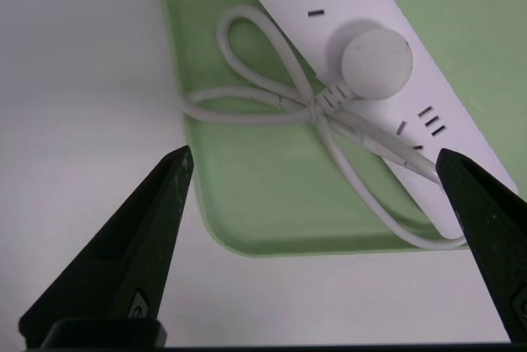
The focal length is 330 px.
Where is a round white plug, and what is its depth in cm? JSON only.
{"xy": [376, 63], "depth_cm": 14.4}
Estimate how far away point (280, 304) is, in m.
0.25
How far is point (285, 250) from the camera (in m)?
0.23
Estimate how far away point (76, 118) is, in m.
0.21
